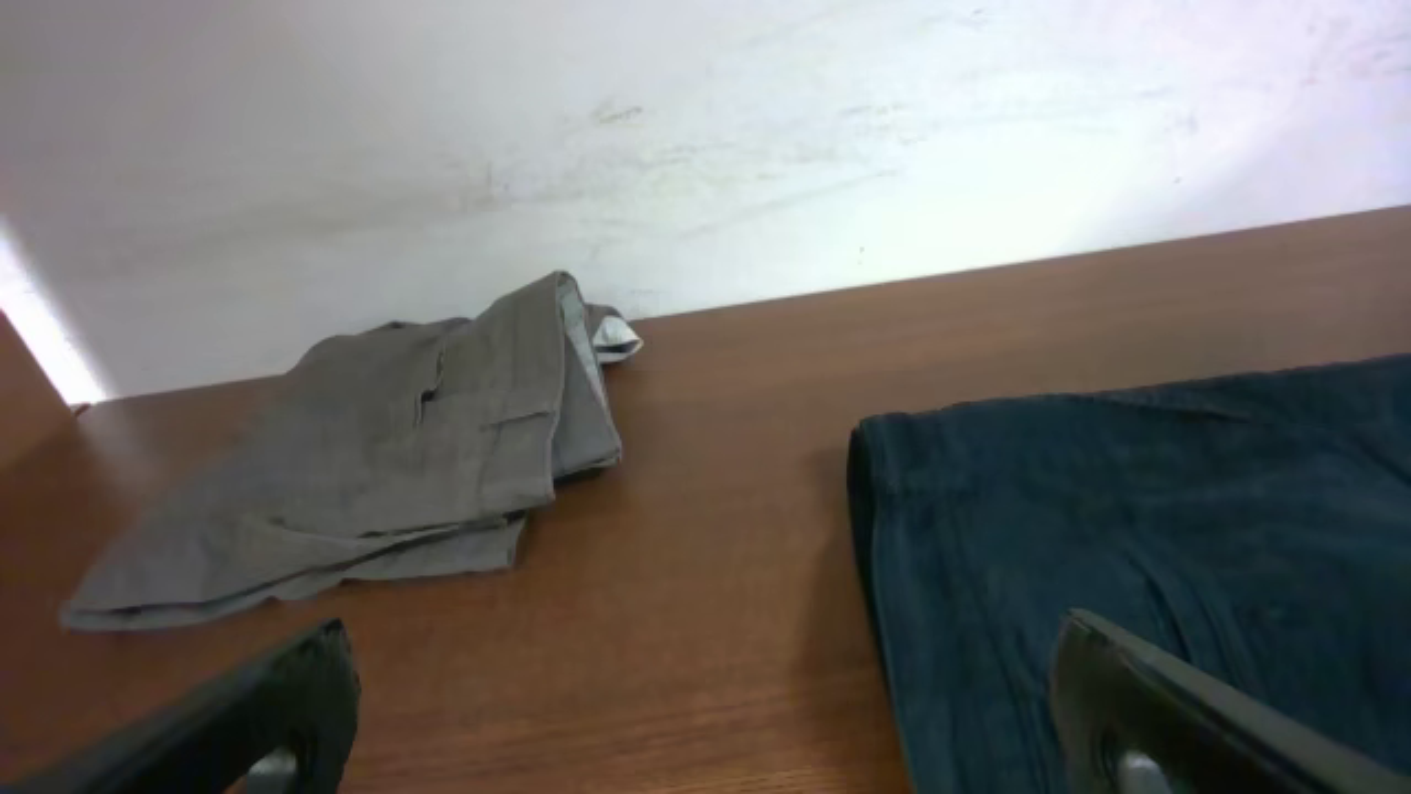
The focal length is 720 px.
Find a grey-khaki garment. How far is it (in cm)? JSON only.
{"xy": [419, 433], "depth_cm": 42.8}
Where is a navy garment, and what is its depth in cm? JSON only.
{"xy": [1187, 508], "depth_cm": 31.2}
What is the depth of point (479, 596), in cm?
35.7
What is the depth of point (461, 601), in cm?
35.5
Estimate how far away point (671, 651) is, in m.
0.310
